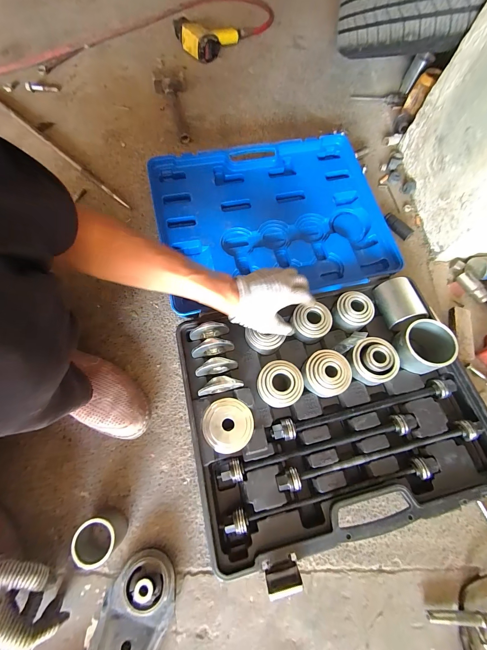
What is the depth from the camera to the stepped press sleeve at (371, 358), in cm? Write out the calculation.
Opposite edges: (349, 361), (399, 361)
Real size across the line of sight ≈ 9.1 cm
Size in pixels = 399 - 349 = 50 px
Focal length ≈ 270 px
Distance from the camera = focal length * real size / size in pixels = 270 * 9.1 / 50 = 49.1 cm
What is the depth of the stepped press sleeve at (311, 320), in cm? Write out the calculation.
Opposite edges: (290, 321), (332, 321)
Real size across the line of sight ≈ 8.0 cm
Size in pixels = 332 - 290 = 42 px
Distance from the camera = focal length * real size / size in pixels = 270 * 8.0 / 42 = 51.4 cm
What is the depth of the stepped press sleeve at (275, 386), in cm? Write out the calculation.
Opposite edges: (280, 360), (280, 408)
Real size across the line of sight ≈ 8.4 cm
Size in pixels = 408 - 360 = 48 px
Distance from the camera = focal length * real size / size in pixels = 270 * 8.4 / 48 = 47.2 cm
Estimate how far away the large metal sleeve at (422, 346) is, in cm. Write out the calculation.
Opposite edges: (393, 344), (458, 344)
Real size across the line of sight ≈ 11.8 cm
Size in pixels = 458 - 393 = 65 px
Distance from the camera = focal length * real size / size in pixels = 270 * 11.8 / 65 = 49.0 cm
